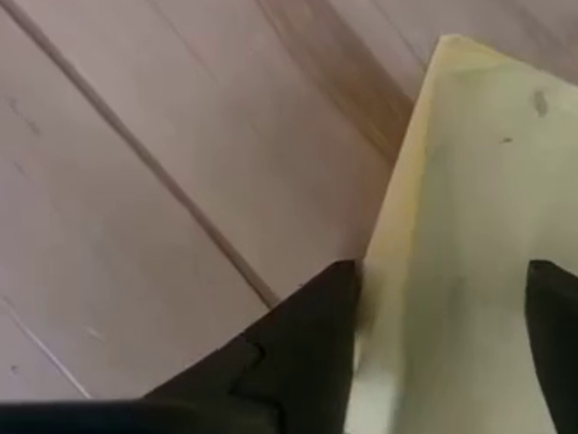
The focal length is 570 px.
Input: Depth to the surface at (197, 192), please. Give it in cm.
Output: 9.7 centimeters
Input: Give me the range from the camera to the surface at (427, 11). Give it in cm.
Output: 8.7 centimeters
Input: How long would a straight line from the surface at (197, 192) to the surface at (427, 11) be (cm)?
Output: 4.7 centimeters
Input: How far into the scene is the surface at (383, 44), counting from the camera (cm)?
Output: 8.9 centimeters
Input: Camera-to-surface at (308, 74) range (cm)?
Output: 9.1 centimeters
